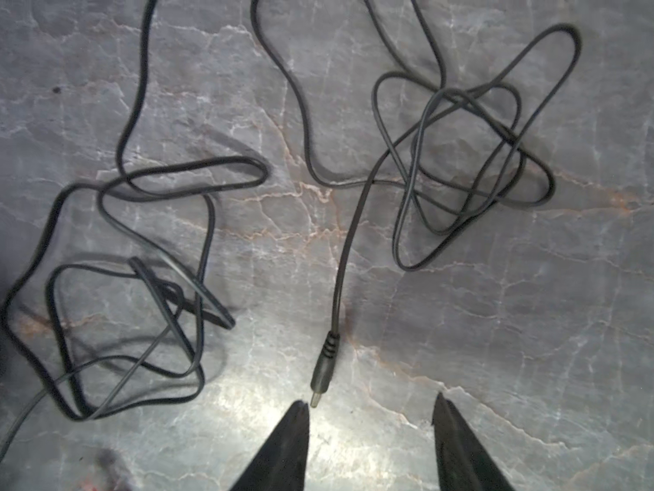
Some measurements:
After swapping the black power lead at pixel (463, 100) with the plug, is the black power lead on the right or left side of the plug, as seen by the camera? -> left
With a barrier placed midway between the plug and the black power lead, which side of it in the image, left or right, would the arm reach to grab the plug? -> left
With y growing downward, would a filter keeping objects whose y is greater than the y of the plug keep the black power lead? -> no
